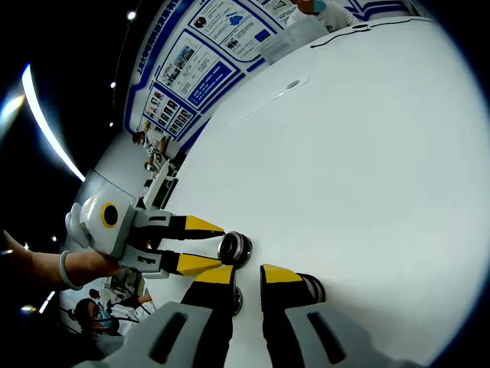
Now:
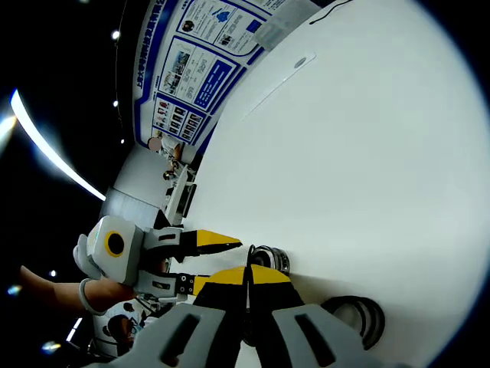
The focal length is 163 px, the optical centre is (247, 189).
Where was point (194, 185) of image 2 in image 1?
[175, 180]
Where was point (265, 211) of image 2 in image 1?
[238, 207]
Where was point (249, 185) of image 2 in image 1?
[228, 185]
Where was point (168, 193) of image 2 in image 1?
[146, 184]
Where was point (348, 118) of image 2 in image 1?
[317, 141]
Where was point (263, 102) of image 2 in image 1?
[253, 114]
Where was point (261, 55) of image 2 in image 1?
[261, 65]
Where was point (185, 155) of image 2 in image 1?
[169, 149]
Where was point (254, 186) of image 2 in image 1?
[232, 186]
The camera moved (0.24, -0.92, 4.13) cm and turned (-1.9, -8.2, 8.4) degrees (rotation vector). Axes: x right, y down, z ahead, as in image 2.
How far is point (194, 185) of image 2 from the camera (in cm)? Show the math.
In image 1: (175, 180)
Lens distortion: too large to triangulate
Depth by eye ≈ 67.5 cm
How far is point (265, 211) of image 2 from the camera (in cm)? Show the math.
In image 1: (238, 207)
Lens distortion: small
With the camera's turn undone = (238, 207) rotated by (1.9, 8.2, -8.4) degrees = (264, 201)
Disparity in y = 201 − 211 = -10 px
Pixels from centre = 201 − 189 = 12 px
Depth = (focal length × move down − pixels from centre × move ahead) / disparity = (163 × (-0.92) − 12 × 4.13) / (-10) = (-149.96 − 49.56) / (-10) = -199.52 / (-10) = 20.0 cm
